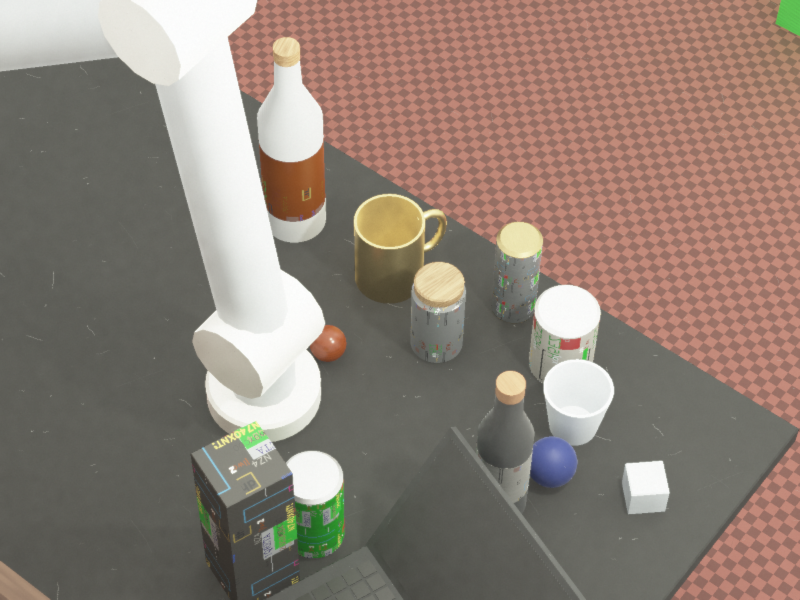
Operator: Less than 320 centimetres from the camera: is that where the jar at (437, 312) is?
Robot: yes
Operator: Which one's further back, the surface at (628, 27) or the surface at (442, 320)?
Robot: the surface at (628, 27)
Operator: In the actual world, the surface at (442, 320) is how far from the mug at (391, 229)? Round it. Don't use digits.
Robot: nineteen centimetres
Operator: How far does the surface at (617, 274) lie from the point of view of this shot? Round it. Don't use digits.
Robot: three hundred forty-nine centimetres
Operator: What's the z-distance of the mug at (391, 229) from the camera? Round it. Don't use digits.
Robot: two hundred thirty centimetres
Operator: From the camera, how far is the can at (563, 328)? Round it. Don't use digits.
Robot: two hundred thirteen centimetres
